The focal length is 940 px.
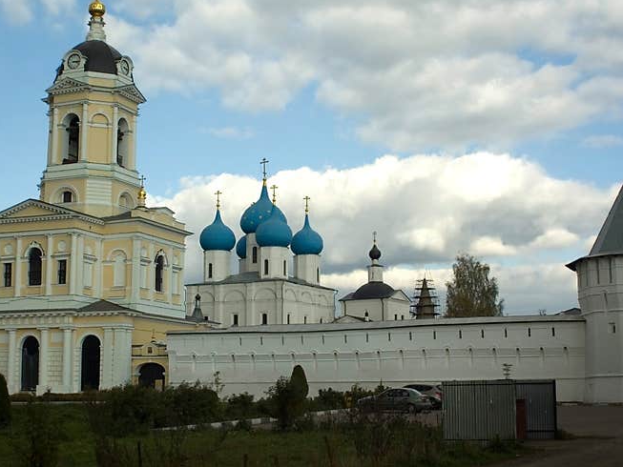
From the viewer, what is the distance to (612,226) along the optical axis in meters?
33.4

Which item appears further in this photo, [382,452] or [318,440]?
[318,440]

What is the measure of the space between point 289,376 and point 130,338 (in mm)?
8194

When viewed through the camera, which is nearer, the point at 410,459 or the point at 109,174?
the point at 410,459

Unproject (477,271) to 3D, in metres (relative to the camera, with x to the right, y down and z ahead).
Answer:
(10.20, 2.32, 57.97)

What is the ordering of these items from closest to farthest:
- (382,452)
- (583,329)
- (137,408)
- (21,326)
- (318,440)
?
(382,452) < (318,440) < (137,408) < (583,329) < (21,326)

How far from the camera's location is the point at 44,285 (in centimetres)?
4350

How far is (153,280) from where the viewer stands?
45713mm

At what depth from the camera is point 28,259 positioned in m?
44.2

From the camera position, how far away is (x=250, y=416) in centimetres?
2596

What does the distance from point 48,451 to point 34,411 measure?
1252 mm

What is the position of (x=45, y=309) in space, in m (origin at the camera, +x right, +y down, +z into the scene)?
(-12.16, 3.46, 42.71)

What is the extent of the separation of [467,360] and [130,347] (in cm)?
1568

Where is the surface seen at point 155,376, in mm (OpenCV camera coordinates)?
(-7059, 6478, 42216)

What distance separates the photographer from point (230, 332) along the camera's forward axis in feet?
132

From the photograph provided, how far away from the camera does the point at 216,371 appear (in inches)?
1567

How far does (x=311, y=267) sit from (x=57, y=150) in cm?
2247

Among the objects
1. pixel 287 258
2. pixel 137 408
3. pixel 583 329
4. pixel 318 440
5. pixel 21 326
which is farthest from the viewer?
pixel 287 258

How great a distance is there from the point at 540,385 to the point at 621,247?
15638 millimetres

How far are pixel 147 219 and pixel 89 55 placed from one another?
30.0 feet

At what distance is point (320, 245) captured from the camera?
64.5m

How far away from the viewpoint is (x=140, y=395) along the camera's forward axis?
21.3 meters

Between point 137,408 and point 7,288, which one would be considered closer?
point 137,408
